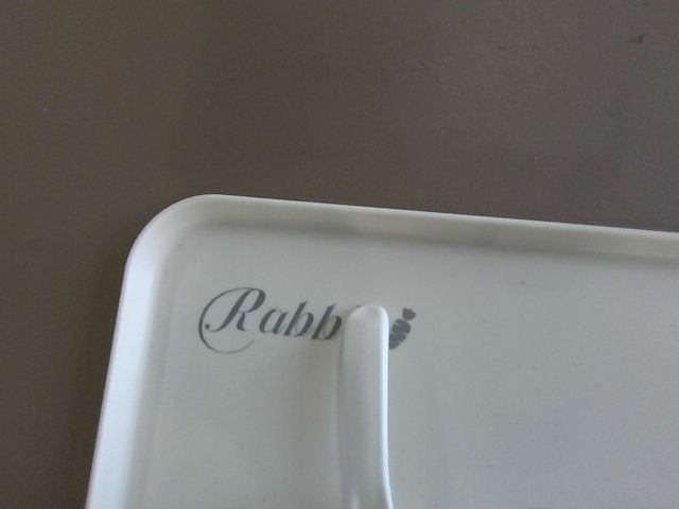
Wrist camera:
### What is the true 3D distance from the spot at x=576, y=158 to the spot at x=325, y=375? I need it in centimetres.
approximately 13.3 cm

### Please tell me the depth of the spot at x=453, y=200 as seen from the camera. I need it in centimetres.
approximately 20.1 cm

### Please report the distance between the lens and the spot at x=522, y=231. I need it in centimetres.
approximately 18.8 cm

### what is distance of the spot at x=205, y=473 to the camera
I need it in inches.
approximately 7.7 in

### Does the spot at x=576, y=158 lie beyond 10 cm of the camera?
yes

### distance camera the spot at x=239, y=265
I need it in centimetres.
approximately 20.5 cm

